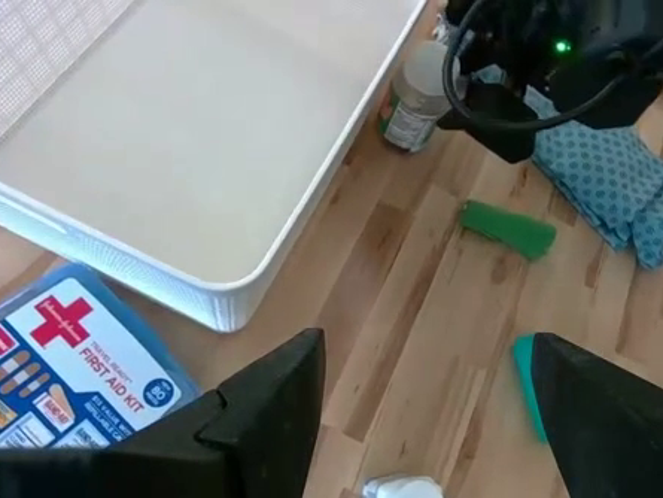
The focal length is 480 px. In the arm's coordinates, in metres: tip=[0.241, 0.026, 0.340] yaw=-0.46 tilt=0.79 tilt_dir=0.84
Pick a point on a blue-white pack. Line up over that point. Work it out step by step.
Blue-white pack: pixel (39, 366)
Spot straight below the gripper: (299, 449)
Error right in the picture ≈ -0.194 m
Error up in the picture ≈ 0.049 m
Picture right, in the arm's axes = (cos(yaw), sin(yaw)) = (cos(-0.46), sin(-0.46)) = (0.896, -0.444)
Picture up, in the arm's axes = (-sin(yaw), cos(yaw)) = (0.444, 0.896)
Move = error right × picture right + error up × picture up = -0.194 × (0.896, -0.444) + 0.049 × (0.444, 0.896) = (-0.152, 0.130) m
Target = tip + move = (0.241, 0.026) + (-0.152, 0.130) = (0.089, 0.156) m
Distance to move = √((-0.152)² + 0.130²) = 0.200 m
Lined up to begin with (within 0.02 m)? 0.200 ≥ 0.02, so no
